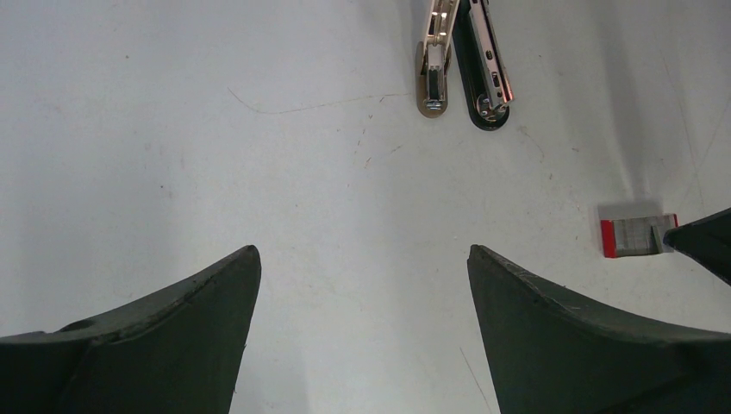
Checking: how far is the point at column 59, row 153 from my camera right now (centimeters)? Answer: about 31.7 centimeters
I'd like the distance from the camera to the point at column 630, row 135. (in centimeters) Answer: about 36.0 centimeters
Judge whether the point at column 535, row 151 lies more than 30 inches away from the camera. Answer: no
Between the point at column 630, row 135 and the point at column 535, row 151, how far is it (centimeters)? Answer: about 10.0 centimeters
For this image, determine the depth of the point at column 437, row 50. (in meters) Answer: about 0.325 meters
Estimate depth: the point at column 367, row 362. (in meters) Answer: about 0.326 meters
